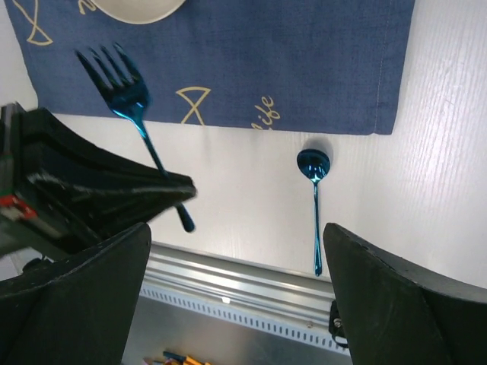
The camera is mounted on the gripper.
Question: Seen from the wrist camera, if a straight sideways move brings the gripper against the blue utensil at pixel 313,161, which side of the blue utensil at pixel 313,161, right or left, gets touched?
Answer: Left

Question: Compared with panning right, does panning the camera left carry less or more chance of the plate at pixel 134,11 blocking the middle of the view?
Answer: More

